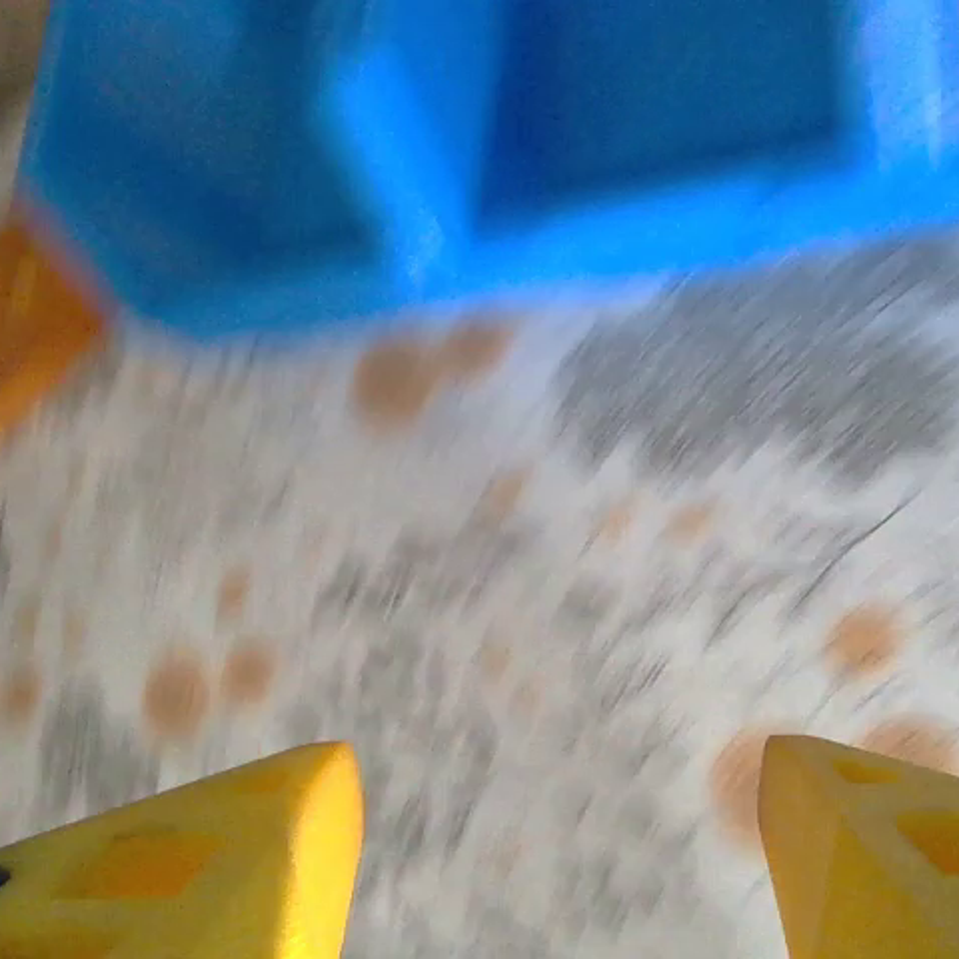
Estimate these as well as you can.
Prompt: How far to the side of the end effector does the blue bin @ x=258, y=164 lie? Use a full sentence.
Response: For the fingers to line up with the blue bin @ x=258, y=164, the hand should shift 5.7 inches to the left.

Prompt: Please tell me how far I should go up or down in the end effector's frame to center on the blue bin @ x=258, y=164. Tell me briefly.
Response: Shift 2.0 inches up.

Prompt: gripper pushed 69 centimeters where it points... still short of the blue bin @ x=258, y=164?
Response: Nope

